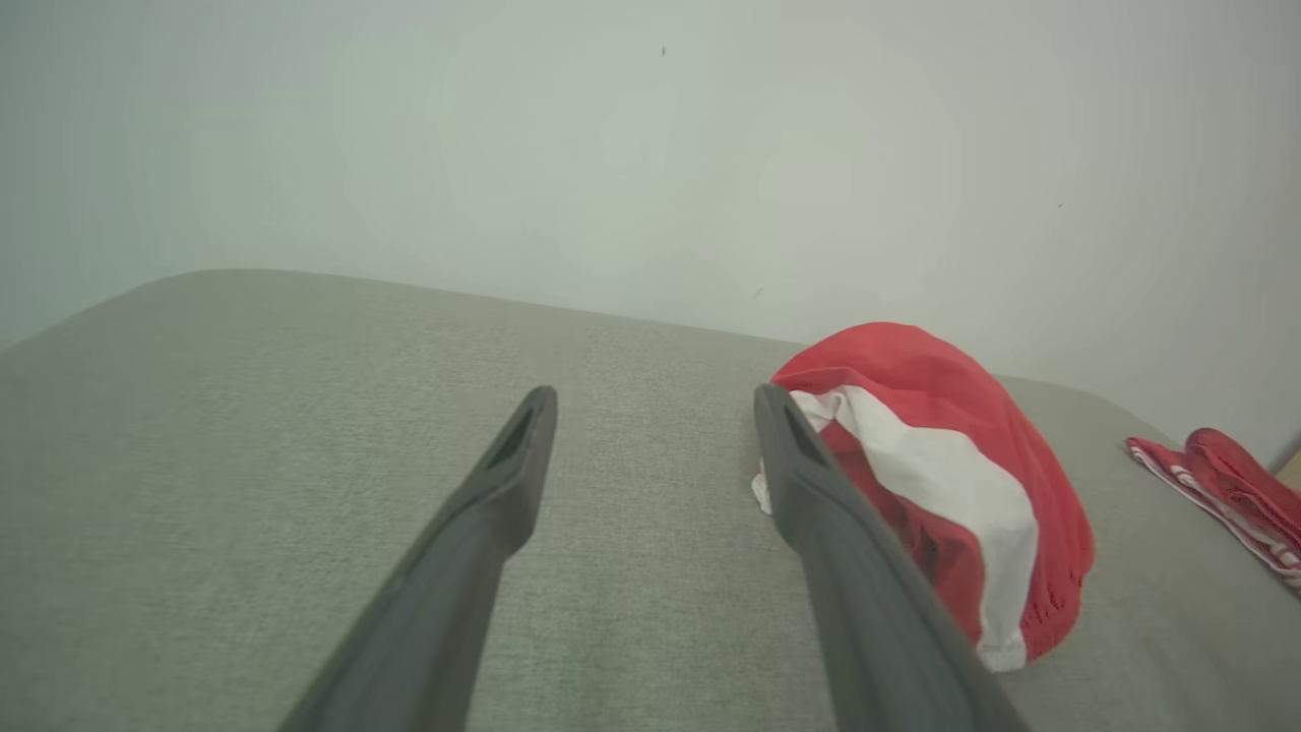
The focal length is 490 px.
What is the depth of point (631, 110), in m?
0.535
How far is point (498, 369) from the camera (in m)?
0.330
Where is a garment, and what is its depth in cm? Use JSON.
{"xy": [945, 479], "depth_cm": 18.8}
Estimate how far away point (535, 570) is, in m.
0.211
